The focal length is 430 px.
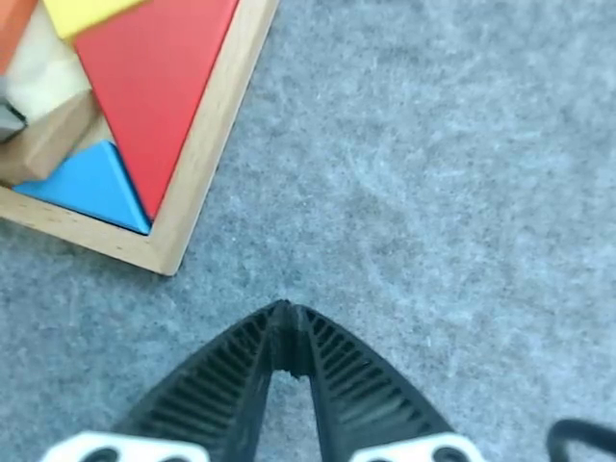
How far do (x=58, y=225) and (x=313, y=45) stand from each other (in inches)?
3.98

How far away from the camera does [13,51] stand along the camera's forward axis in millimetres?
153

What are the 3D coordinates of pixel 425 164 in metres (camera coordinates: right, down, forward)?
(0.035, -0.022, 0.140)

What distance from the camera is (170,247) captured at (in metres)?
0.133

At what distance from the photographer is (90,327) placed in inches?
5.47

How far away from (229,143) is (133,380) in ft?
0.267

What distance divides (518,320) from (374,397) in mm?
66

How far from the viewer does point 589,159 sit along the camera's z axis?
0.450 feet

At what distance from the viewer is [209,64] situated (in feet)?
0.459

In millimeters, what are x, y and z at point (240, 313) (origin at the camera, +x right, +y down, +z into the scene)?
(-25, 26, 137)

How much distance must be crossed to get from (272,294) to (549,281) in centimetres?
8.5

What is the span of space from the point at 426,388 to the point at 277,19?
13.1 centimetres

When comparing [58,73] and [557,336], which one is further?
[58,73]

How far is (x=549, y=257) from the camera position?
0.439 ft

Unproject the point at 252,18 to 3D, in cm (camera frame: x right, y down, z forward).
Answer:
(-2.1, -6.9, 14.2)

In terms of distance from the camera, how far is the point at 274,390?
0.133 m

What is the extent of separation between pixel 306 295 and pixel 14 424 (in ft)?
0.330

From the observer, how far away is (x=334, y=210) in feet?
0.459

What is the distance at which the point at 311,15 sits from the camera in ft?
0.494
